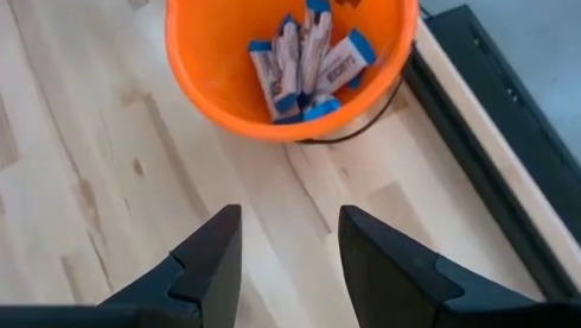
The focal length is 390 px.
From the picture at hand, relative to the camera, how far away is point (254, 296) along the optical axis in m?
0.37

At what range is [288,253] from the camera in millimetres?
366

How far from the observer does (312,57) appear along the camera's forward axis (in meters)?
0.34

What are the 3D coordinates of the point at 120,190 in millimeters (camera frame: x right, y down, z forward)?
(-183, 29, 403)

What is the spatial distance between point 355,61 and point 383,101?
56 millimetres

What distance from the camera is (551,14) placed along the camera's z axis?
1.16 m

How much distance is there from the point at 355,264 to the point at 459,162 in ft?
0.93

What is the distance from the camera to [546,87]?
1135 millimetres

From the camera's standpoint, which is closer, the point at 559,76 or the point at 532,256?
the point at 532,256

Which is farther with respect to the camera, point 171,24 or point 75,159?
point 75,159

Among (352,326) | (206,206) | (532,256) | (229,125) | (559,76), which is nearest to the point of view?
(229,125)

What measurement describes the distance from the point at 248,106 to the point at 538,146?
1.801 feet

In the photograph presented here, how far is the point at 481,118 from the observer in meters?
0.34

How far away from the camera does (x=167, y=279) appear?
0.06 m

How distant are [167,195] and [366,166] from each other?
203 millimetres

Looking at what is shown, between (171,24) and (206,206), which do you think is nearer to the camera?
(171,24)

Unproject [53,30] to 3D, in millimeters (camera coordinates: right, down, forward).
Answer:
(-287, -162, 445)

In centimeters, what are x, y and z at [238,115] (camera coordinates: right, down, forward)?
(-3.7, -3.4, 27.4)

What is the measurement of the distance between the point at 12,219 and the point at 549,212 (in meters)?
0.54

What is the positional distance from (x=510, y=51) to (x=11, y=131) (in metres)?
1.25

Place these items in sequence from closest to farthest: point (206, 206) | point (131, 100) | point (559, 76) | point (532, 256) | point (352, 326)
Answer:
1. point (532, 256)
2. point (352, 326)
3. point (206, 206)
4. point (131, 100)
5. point (559, 76)

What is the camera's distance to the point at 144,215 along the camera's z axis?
15.55 inches

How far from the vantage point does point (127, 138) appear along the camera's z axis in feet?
1.34
